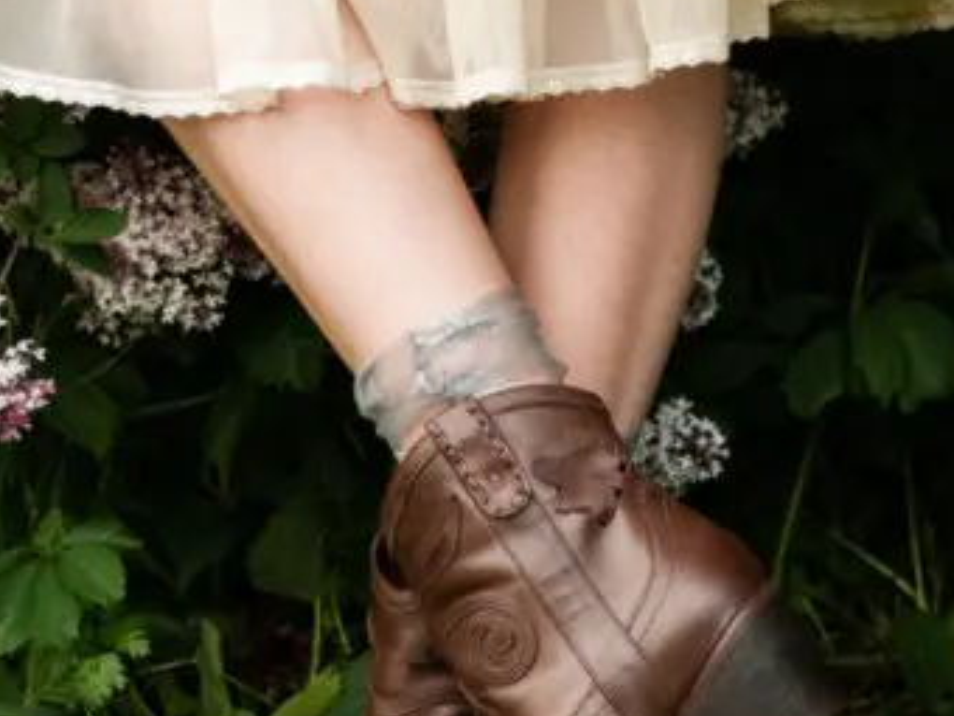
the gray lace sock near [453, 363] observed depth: 1.5m
